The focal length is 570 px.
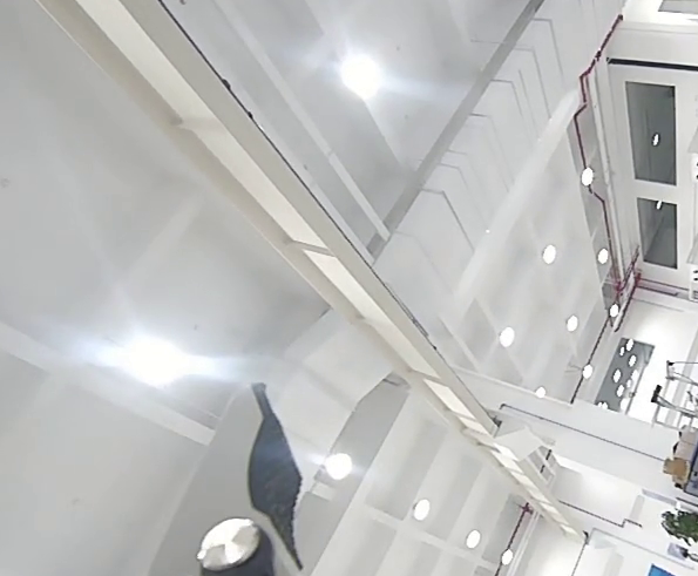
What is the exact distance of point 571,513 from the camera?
20.159ft

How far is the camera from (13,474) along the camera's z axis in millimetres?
3544

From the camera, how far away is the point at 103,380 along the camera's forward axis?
3.786m

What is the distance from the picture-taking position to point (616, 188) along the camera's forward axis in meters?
6.772

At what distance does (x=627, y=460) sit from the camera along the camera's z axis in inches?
193.06

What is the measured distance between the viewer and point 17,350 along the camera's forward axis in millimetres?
3481

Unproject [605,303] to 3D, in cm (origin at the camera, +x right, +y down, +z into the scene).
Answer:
(327.5, 14.1, 669.6)

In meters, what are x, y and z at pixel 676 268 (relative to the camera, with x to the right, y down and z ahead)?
(4.036, -0.320, 6.289)

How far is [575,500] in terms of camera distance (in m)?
6.264

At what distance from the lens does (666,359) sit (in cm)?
593.0

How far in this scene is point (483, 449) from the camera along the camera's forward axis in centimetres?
589.2

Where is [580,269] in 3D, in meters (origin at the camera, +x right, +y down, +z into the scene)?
(2.943, -0.291, 6.798)
